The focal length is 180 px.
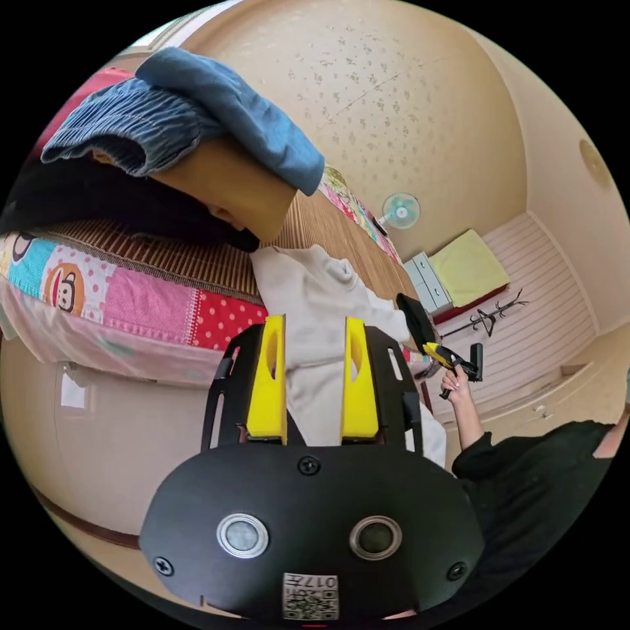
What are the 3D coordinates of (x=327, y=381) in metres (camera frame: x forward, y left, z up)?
(0.306, -0.016, -0.103)

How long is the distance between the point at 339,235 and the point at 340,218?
0.289 meters

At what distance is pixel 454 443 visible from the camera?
48.58 inches

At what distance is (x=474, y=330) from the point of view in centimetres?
235.2

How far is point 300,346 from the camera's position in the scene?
11.60 inches

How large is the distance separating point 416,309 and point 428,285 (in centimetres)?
191.0

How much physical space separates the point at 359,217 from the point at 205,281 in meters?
1.570

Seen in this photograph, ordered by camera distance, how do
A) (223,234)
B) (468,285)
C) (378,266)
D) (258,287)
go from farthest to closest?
(468,285) → (378,266) → (258,287) → (223,234)

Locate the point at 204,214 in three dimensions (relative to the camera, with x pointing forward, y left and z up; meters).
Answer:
(0.199, 0.153, 0.144)

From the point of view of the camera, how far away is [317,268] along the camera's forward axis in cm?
48.7

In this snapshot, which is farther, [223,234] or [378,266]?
[378,266]

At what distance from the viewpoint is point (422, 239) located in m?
2.548

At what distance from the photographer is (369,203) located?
1.958 metres

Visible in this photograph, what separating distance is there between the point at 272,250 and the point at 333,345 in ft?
0.679

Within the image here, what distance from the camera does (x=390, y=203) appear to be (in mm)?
1753

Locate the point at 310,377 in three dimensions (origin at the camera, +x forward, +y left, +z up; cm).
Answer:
(30.0, 1.3, -9.3)

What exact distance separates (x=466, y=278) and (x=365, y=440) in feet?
10.773

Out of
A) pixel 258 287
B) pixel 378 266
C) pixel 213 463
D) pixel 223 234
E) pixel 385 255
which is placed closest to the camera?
pixel 213 463

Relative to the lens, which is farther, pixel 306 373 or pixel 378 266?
pixel 378 266

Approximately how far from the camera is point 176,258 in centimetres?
24.9

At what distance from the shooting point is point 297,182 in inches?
9.51

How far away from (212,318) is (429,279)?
313.0 cm

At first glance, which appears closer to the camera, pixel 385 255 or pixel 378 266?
pixel 378 266
